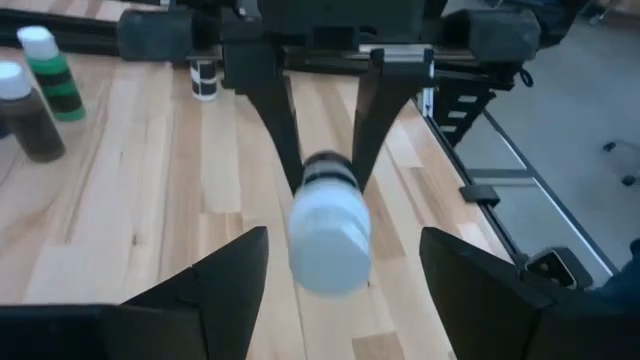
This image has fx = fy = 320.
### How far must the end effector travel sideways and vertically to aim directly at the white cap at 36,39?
Left 29.6 cm, up 8.1 cm.

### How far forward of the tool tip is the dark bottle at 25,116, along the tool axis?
20.5 cm.

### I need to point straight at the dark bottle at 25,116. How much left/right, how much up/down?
Left 28.9 cm, up 1.2 cm.

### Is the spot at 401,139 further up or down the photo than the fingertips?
Up.

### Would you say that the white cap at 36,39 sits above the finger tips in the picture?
Yes.

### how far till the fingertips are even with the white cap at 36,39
25.1 cm.

